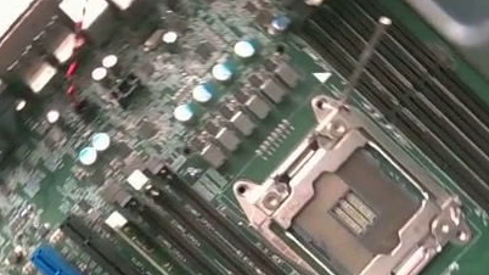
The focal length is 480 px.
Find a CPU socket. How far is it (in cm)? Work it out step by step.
Location: (350, 211)
Edges: (290, 154), (418, 273)
Size in the image = sqrt((418 - 290)^2 + (273 - 154)^2) = 175 px
Real size: about 8.4 cm
Distance from the camera = focal length * real size / size in the image = 480 * 8.4 / 175 = 23.0 cm
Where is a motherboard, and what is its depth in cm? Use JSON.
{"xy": [246, 190], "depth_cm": 23.5}
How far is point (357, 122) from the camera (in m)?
0.23
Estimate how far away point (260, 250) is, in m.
0.23
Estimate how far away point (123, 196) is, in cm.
21.5
